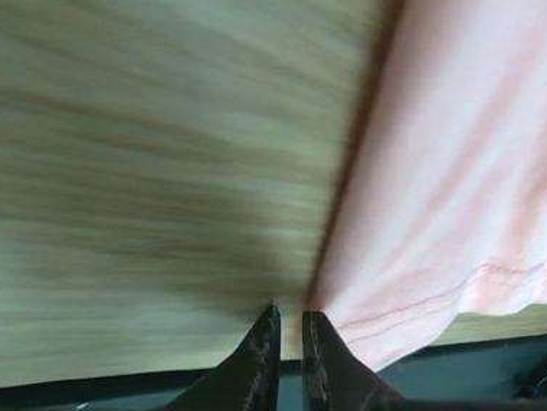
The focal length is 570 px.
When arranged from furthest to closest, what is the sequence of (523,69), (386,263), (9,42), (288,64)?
(386,263) → (523,69) → (288,64) → (9,42)

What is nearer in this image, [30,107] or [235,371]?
[30,107]

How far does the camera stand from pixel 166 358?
0.13 metres

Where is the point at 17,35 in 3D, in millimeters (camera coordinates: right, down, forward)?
(-31, -20, 72)

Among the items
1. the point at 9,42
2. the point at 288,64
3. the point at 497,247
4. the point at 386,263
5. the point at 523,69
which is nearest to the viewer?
the point at 9,42

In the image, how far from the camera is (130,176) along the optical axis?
94 millimetres

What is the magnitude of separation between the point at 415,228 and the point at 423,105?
3.9cm

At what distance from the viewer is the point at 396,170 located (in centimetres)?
11.6

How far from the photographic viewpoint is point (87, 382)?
0.13 meters

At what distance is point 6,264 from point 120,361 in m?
0.04

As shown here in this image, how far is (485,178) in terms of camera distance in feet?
0.45

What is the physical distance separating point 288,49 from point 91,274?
0.05m

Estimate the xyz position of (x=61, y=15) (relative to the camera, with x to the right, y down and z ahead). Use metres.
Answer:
(-0.026, -0.023, 0.073)

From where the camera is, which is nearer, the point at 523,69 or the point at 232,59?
the point at 232,59

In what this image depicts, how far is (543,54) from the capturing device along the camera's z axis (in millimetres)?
115

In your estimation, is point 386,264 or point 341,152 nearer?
point 341,152

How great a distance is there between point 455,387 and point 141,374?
0.642ft

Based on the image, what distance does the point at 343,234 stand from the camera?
12.8cm

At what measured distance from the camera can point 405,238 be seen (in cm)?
13.7

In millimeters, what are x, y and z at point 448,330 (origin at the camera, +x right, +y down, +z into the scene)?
(69, 50, 217)

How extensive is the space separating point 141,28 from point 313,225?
0.06m

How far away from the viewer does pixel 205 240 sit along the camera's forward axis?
4.45 inches

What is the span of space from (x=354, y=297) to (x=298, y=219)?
0.105 feet
